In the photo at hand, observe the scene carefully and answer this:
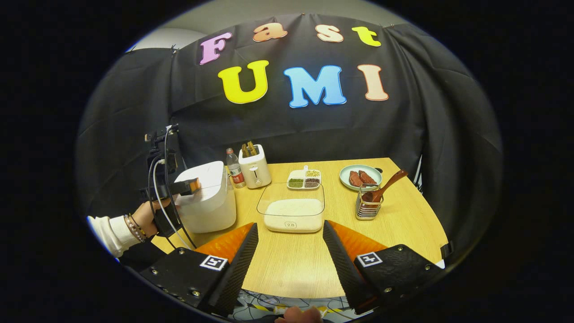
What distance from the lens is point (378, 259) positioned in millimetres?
56

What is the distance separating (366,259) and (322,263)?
0.314 meters

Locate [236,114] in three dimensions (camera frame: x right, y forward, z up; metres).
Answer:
(-0.312, 0.794, 0.349)

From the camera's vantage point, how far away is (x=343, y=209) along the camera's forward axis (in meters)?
0.465

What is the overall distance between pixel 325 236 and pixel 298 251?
10.80 inches

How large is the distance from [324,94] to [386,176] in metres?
0.605

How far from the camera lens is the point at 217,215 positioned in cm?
38.0

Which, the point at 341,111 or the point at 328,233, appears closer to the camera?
the point at 328,233

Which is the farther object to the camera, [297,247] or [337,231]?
[297,247]

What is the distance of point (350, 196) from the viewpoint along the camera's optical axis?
51.7 cm

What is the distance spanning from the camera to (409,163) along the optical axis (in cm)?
70.1

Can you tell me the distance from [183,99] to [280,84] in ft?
2.221

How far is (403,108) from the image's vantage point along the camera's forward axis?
0.630 meters

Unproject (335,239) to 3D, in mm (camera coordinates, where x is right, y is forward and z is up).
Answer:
(40, 102, -72)

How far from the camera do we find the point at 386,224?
1.145ft

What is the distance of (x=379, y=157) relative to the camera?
845mm

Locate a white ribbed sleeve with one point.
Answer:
[110, 233]

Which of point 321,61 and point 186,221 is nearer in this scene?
point 186,221
